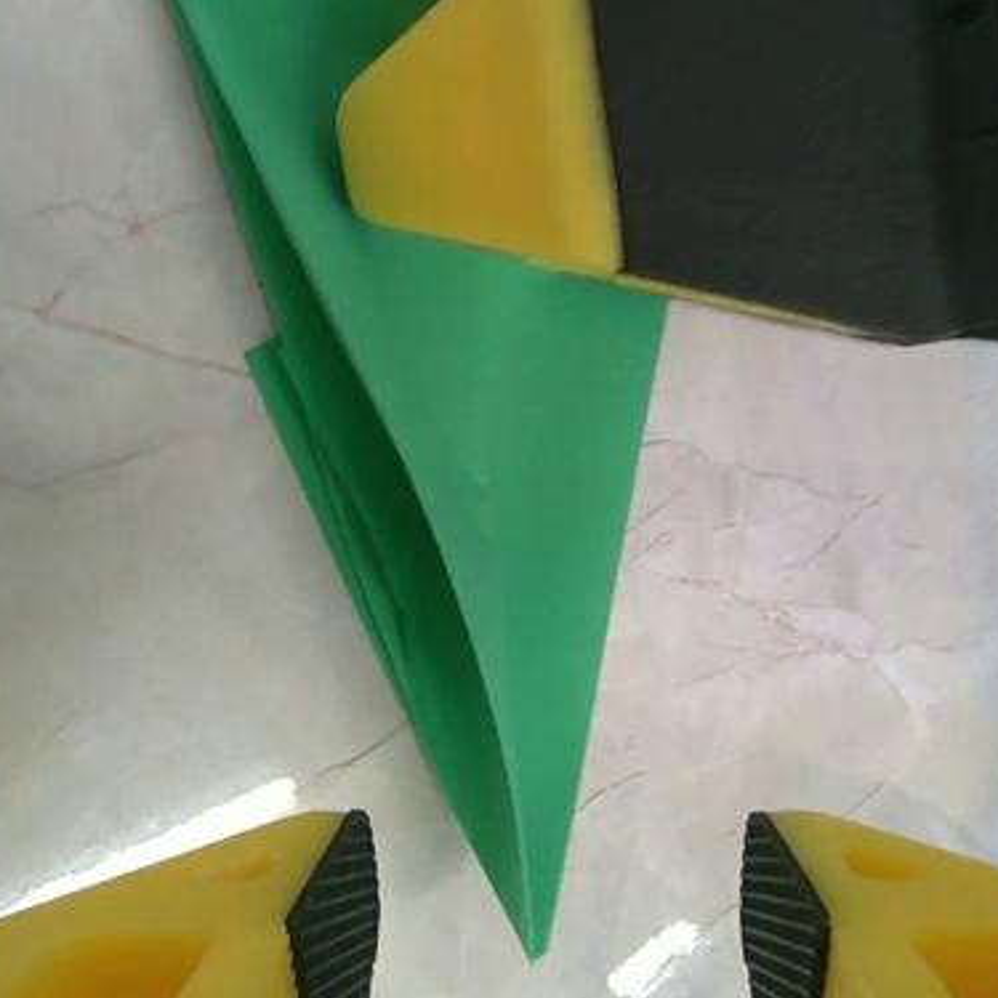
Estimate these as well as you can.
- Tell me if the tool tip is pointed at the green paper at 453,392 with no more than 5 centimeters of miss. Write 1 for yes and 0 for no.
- 1
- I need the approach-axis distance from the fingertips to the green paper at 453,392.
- 6.7 centimeters
